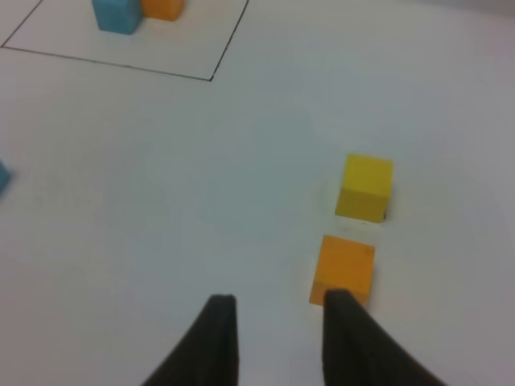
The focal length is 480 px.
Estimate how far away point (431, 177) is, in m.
0.47
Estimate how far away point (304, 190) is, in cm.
45.3
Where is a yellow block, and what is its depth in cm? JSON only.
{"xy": [366, 187], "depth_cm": 40.4}
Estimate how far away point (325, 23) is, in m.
0.63
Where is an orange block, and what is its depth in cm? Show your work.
Position in the image: (344, 269)
Edges: (316, 268), (372, 281)
Span in the image = √((372 - 316)² + (281 - 268)²) = 57 px
True span ≈ 4.1 cm
Distance = focal length × true span / span in the image = 480 × 4.1 / 57 = 34.5 cm
